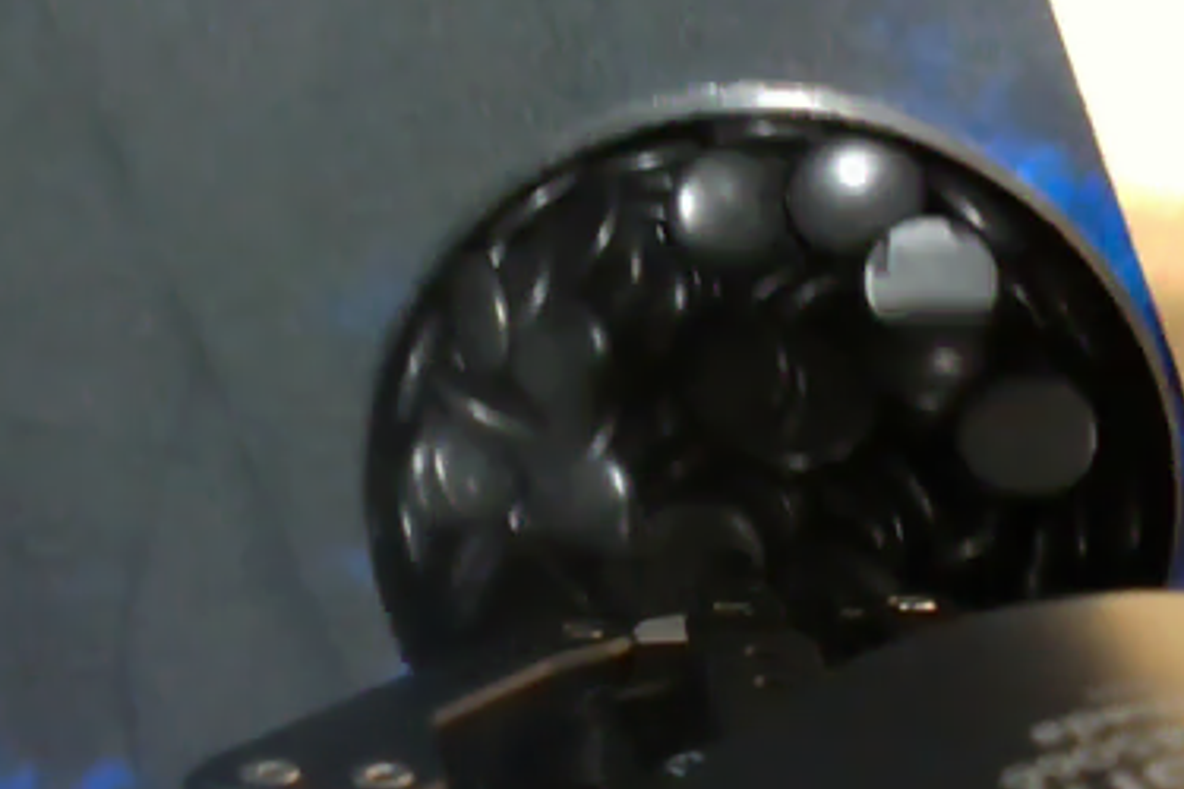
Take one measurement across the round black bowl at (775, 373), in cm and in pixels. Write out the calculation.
Real size ≈ 12.2 cm
Edges: (381, 379), (1157, 362)
Size in the image = sqrt((1157 - 381)^2 + (379 - 362)^2) = 776 px
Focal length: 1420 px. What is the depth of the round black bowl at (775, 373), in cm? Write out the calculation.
Distance = focal length * real size / size in the image = 1420 * 12.2 / 776 = 22.3 cm
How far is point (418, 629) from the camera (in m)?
0.244
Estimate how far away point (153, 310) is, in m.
0.290
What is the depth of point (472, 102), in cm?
27.6
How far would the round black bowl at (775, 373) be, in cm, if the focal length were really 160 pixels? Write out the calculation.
Distance = focal length * real size / size in the image = 160 * 12.2 / 776 = 2.5 cm
